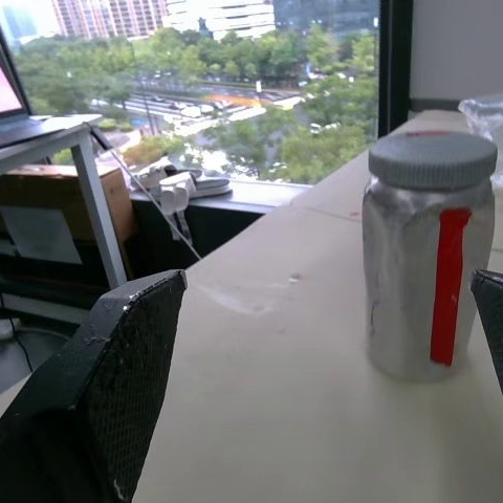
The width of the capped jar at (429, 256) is 2 inches.
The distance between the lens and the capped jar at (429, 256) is 6 inches.
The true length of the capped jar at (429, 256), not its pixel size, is 4 inches.
